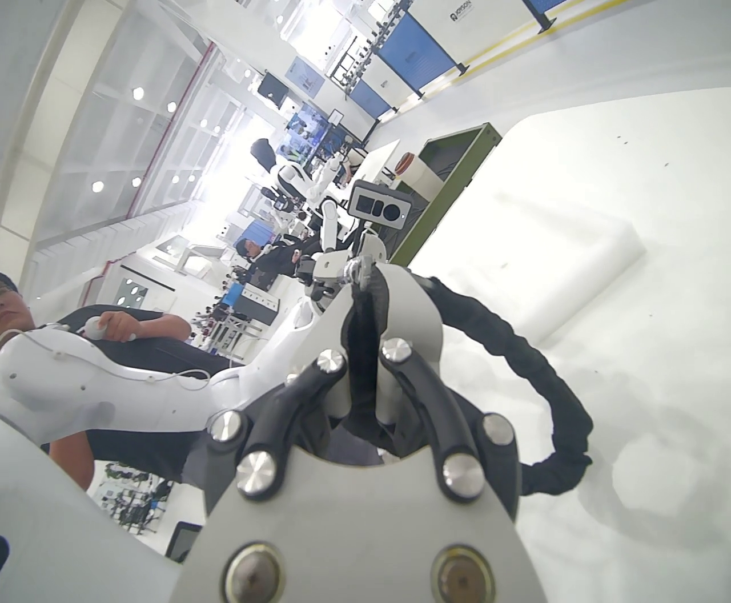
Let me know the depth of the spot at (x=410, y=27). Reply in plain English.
It's roughly 2995 mm from the lens.
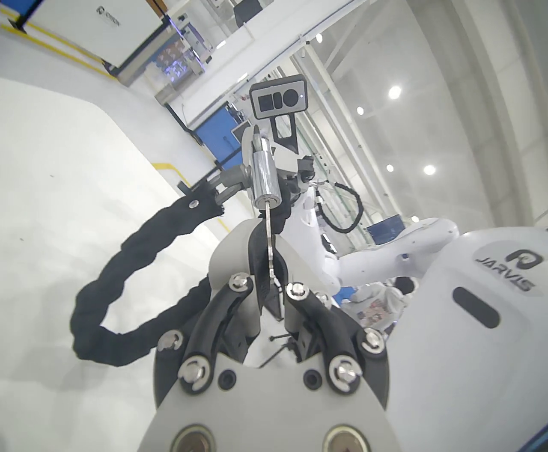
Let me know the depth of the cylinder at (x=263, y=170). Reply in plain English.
It's roughly 129 mm from the lens.
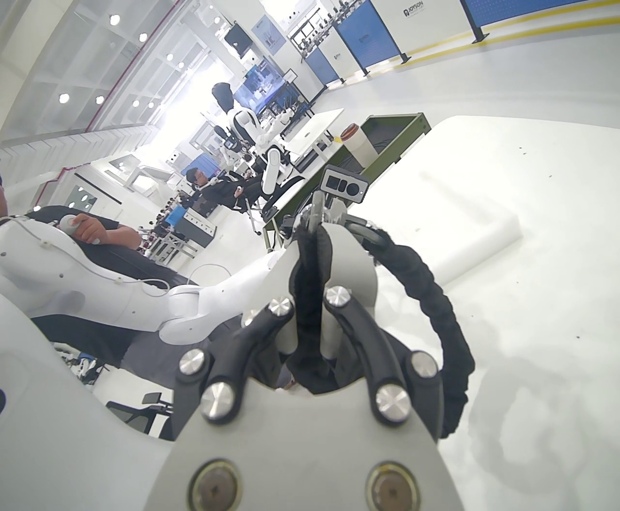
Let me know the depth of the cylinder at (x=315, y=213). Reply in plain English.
It's roughly 127 mm from the lens.
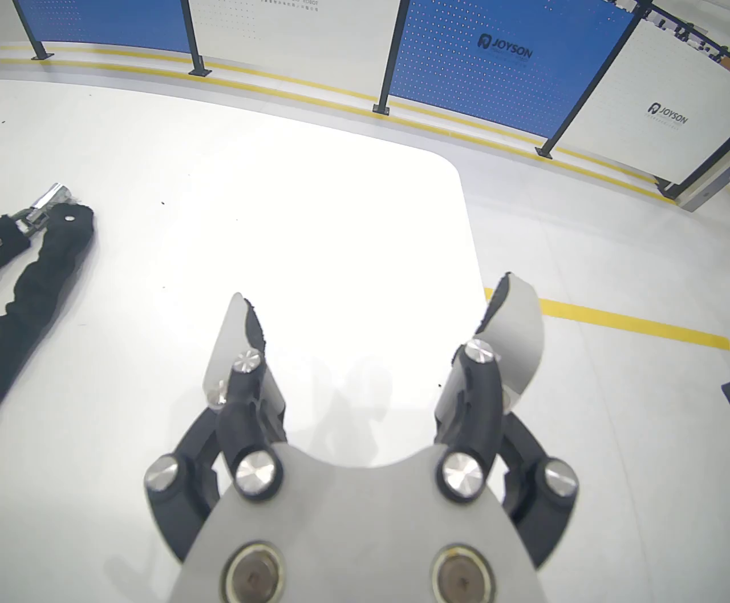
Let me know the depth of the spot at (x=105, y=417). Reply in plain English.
It's roughly 168 mm from the lens.
